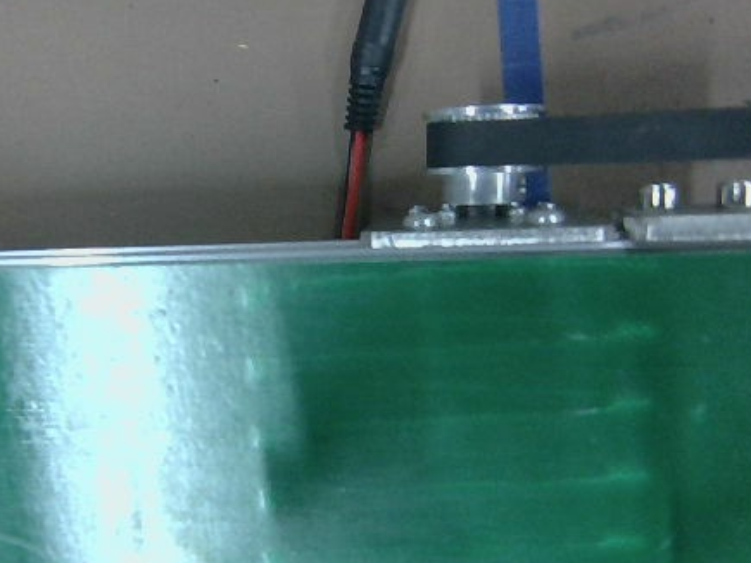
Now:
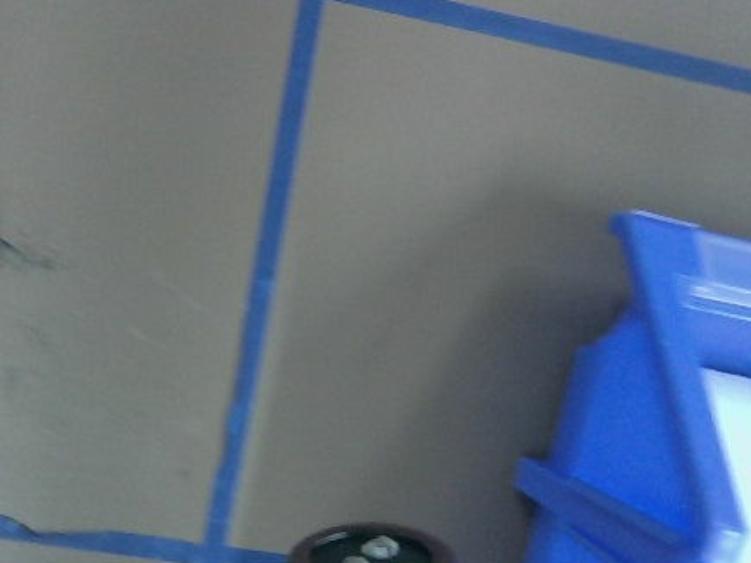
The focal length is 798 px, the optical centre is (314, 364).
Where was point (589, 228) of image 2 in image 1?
out of view
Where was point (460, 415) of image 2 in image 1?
out of view
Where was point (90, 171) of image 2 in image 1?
out of view
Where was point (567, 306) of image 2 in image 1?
out of view
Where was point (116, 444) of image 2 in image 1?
out of view
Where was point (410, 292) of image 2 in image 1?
out of view
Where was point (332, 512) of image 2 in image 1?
out of view
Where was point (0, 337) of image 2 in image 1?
out of view
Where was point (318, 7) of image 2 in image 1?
out of view
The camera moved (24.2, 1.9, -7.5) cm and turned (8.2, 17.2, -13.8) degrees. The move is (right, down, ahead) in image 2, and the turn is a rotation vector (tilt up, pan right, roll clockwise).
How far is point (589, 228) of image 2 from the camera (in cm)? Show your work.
Match in image 1: out of view, so can't triangulate
Depth by eye ≈ 33.9 cm
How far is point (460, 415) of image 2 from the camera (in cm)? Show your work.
Match in image 1: out of view, so can't triangulate
Depth by eye ≈ 34.1 cm
